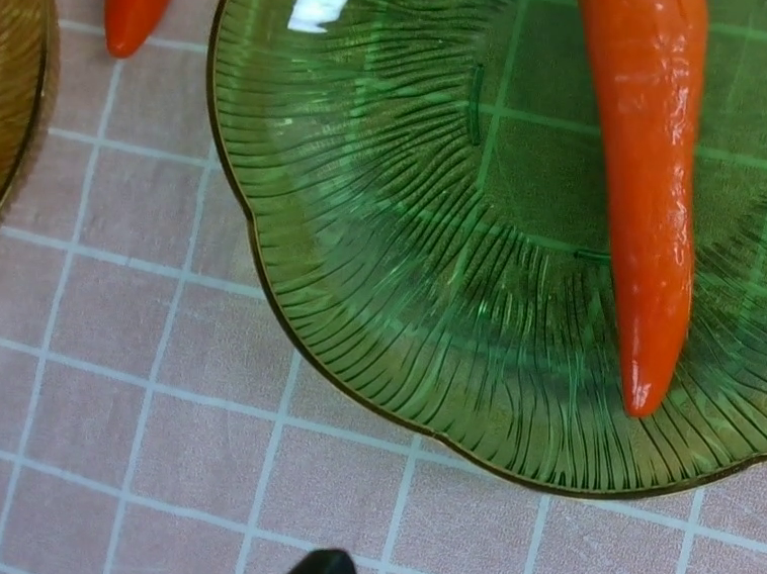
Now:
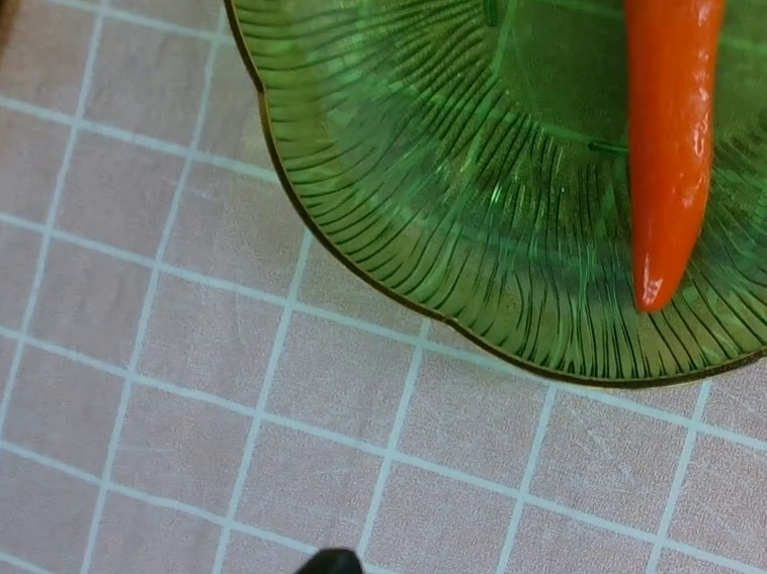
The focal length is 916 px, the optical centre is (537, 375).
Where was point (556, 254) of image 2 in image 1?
[545, 360]
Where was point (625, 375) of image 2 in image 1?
[617, 486]
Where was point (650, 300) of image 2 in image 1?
[639, 405]
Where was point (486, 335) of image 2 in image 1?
[475, 448]
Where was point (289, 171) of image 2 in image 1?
[278, 294]
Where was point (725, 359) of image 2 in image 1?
[716, 466]
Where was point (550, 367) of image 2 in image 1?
[541, 480]
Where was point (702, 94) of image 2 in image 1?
[679, 207]
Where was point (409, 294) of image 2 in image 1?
[397, 410]
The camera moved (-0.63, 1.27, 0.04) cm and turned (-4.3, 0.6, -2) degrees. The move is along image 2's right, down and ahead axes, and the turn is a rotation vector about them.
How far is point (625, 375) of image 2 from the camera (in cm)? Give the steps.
In image 1: (617, 486)
Lens distortion: small
Corrected for the turn = (617, 486) rotated by (4.3, -0.6, 2) degrees = (604, 419)
Parallax in y = 419 - 375 = 44 px
Pixels from centre = 419 - 375 = 44 px
Depth = (focal length * move down - pixels from centre * move ahead) / parallax = (916 * 1.27 - 44 * 0.04) / 44 = (1163.32 - 1.76) / 44 = 1161.56 / 44 = 26.4 cm
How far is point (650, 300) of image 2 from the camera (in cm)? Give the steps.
In image 1: (639, 405)
Lens distortion: small
Corrected for the turn = (639, 405) rotated by (4.3, -0.6, 2) degrees = (629, 340)
Parallax in y = 340 - 300 = 40 px
Pixels from centre = 340 - 375 = -35 px
Depth = (focal length * move down - pixels from centre * move ahead) / parallax = (916 * 1.27 - (-35) * 0.04) / 40 = (1163.32 - (-1.4)) / 40 = 1164.72 / 40 = 29.1 cm
